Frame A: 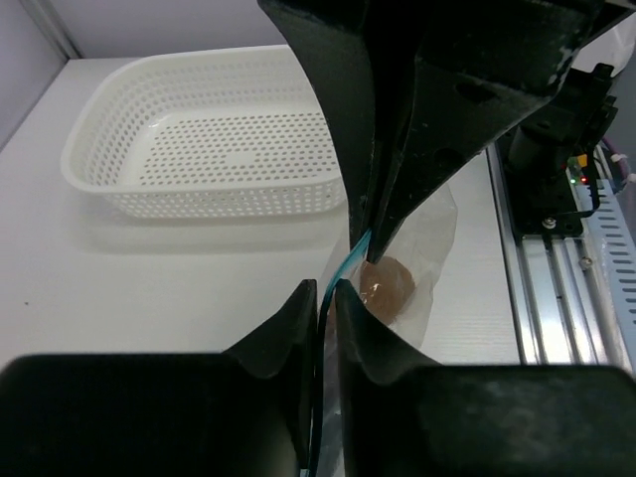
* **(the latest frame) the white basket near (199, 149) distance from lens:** 0.535 m.
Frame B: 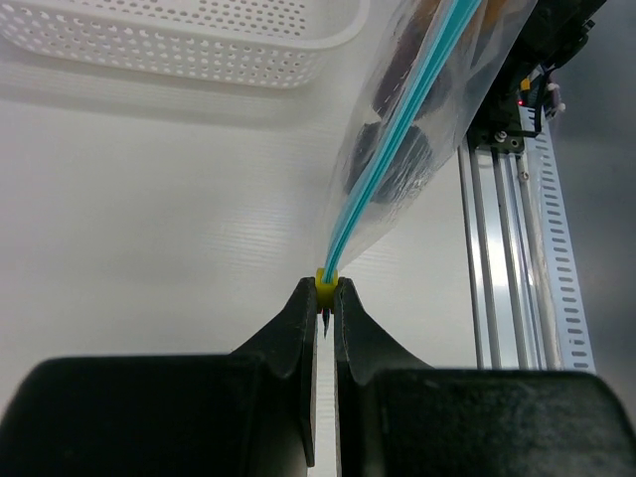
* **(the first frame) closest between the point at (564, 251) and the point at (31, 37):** The point at (564, 251).
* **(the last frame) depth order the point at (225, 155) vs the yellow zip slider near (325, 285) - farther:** The point at (225, 155).
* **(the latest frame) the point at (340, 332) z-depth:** 0.094 m.
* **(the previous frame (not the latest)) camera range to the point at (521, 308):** 0.377 m.
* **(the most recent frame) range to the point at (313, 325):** 0.101 m.
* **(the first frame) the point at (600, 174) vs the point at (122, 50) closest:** The point at (600, 174).
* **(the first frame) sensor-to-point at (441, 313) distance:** 0.382 m.
